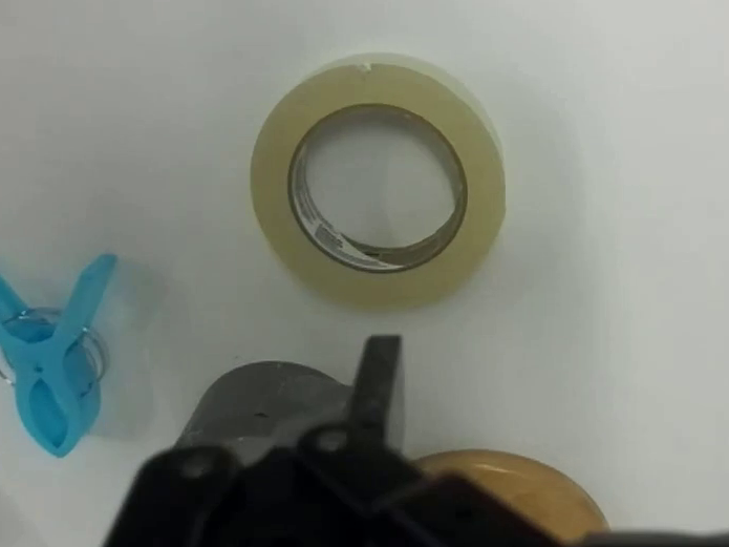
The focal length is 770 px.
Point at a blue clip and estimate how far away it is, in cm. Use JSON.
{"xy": [57, 390], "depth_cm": 40.3}
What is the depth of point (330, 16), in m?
0.331
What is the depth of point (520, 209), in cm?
36.5
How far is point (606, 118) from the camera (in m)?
0.344
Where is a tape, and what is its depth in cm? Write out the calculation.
Position in the image: (364, 274)
Endpoints: (251, 181), (504, 181)
Span in pixels = 504 - 251 = 253 px
Real span ~ 11.3 cm
Depth = focal length * real span / span in pixels = 770 * 11.3 / 253 = 34.4 cm
